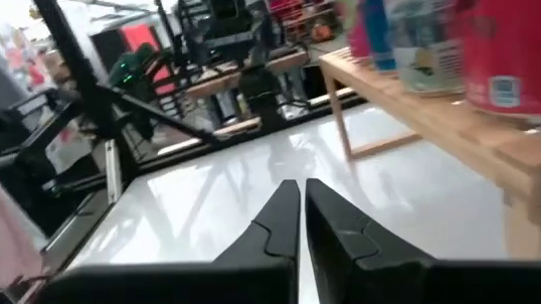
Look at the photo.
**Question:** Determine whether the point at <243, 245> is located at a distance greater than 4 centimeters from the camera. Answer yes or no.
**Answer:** Yes

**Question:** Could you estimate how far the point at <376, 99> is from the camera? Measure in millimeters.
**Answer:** Somewhere near 260 millimeters.

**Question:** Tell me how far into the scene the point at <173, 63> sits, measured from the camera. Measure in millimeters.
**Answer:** The camera is 2298 millimeters from the point at <173, 63>.

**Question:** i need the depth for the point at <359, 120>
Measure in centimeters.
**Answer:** 66.7 centimeters.

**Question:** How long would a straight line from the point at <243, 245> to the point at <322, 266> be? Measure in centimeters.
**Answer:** Best guess: 2.9 centimeters.

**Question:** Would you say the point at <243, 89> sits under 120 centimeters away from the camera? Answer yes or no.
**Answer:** Yes

